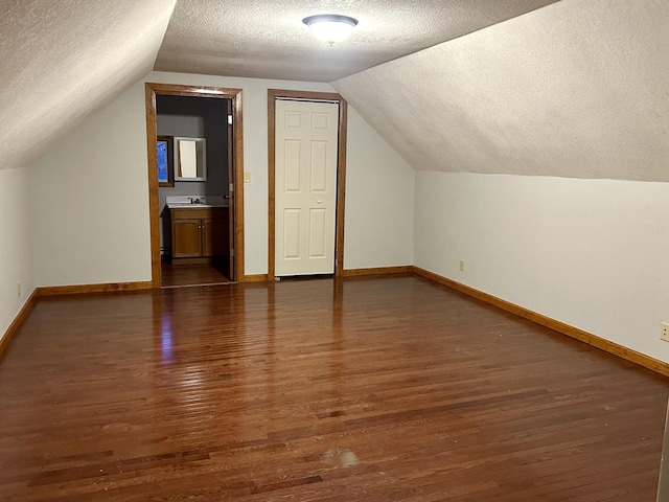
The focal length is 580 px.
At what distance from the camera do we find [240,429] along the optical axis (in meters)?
2.92

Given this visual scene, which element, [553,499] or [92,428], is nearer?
[553,499]

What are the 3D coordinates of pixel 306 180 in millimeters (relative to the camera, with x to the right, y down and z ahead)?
(-310, -789, 6484)

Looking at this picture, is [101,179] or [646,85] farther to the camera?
[101,179]

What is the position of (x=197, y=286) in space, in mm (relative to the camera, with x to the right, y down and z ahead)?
(-1455, 371, 6137)

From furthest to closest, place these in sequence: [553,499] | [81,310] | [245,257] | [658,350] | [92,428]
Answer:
[245,257] → [81,310] → [658,350] → [92,428] → [553,499]

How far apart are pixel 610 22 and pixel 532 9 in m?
0.44

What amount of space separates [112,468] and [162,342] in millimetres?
1759

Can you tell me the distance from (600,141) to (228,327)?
3047 mm

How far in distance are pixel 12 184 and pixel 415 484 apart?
3761 millimetres

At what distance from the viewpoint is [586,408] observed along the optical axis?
3.21 m

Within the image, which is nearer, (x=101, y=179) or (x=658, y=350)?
(x=658, y=350)

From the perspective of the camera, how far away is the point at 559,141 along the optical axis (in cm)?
418

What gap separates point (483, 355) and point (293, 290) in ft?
8.11

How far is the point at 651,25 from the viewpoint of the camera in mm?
2727

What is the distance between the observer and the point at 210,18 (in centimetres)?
351

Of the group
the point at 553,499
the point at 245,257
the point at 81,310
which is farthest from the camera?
the point at 245,257

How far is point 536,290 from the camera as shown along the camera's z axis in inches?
193

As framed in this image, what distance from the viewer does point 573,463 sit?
2.63 metres

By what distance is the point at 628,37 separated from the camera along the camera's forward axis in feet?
9.47

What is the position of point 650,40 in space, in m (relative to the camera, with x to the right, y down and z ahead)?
(1.53, -1.02, 2.81)

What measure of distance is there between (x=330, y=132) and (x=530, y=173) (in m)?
2.41

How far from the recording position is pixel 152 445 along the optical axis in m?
2.75
